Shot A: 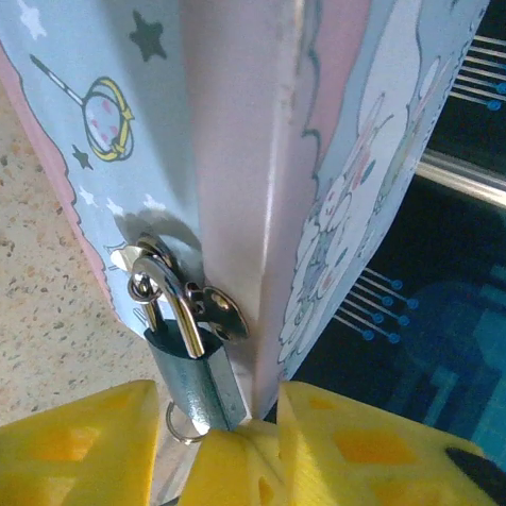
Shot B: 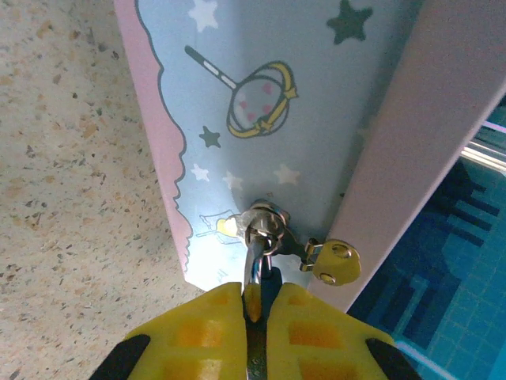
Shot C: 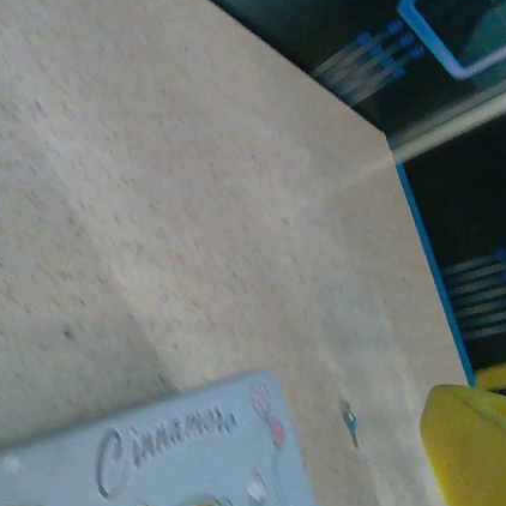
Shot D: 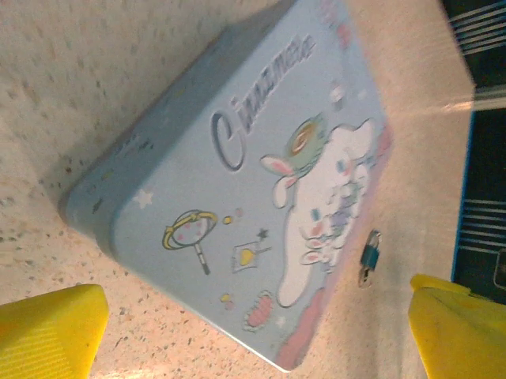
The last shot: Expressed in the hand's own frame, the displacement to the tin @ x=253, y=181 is 0.2 centimeters to the left, 1.7 centimeters up and 4.8 centimeters forward.
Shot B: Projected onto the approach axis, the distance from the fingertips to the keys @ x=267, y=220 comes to 1.5 centimeters.
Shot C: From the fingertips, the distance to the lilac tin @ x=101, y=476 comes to 9.9 centimeters.
